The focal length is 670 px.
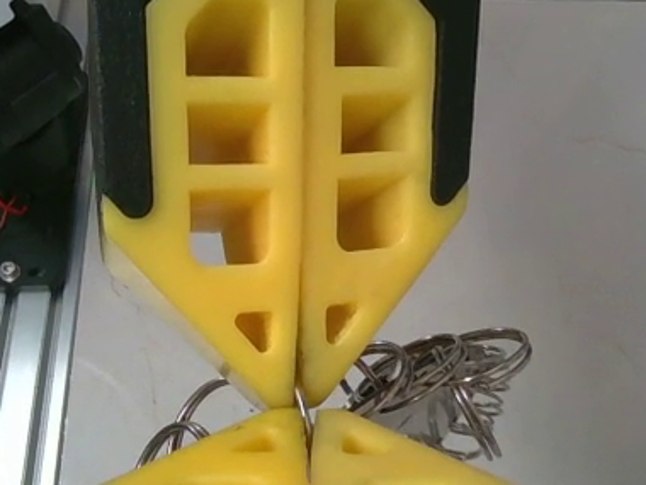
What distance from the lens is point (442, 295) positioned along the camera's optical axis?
485mm

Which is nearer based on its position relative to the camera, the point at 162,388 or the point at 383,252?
the point at 383,252

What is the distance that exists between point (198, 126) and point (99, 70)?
15 millimetres

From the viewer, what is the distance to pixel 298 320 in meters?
0.093

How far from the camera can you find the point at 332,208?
92 mm

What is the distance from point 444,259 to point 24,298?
0.298 metres

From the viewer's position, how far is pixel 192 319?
87mm

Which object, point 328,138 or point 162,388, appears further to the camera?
point 162,388

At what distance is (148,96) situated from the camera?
80 mm

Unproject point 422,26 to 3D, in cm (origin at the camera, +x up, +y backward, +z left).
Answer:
(3.0, -9.2, -1.4)

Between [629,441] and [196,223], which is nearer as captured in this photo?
[196,223]

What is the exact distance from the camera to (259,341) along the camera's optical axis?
0.094 metres

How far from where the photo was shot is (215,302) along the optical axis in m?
0.087

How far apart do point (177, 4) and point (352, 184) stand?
1.34 inches

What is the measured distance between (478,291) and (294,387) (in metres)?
0.411

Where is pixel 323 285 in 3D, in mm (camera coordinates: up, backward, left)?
(-6, -93, 0)

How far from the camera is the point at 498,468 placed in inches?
16.81

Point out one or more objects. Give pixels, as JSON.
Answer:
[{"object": "keyring", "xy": [442, 383]}]
